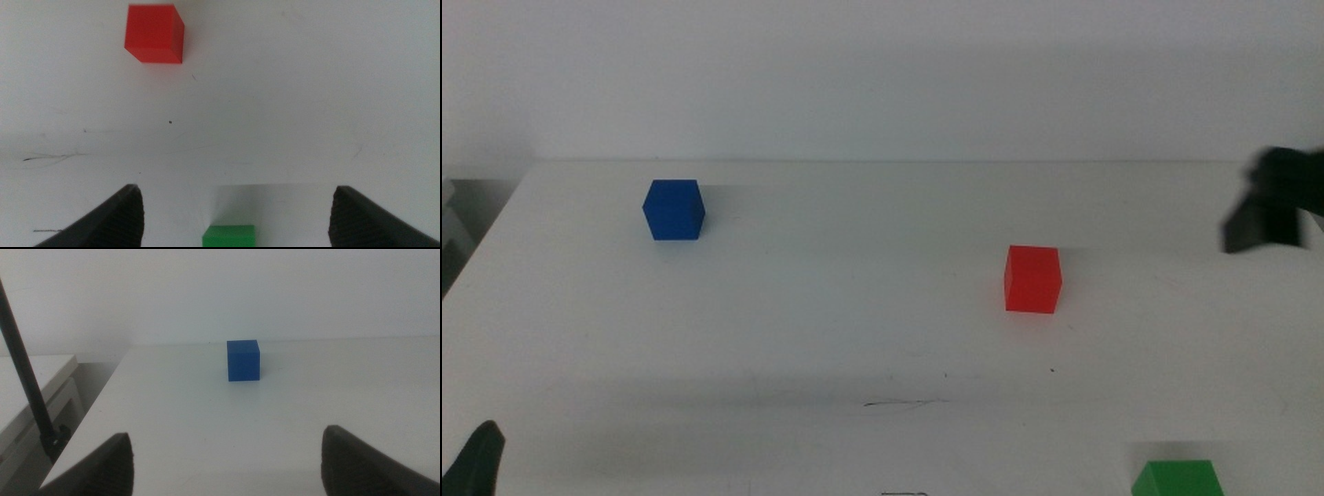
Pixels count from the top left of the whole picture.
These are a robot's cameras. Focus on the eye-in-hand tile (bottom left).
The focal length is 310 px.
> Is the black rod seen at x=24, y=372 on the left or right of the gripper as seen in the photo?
left
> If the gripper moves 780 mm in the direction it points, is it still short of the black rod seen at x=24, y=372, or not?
no
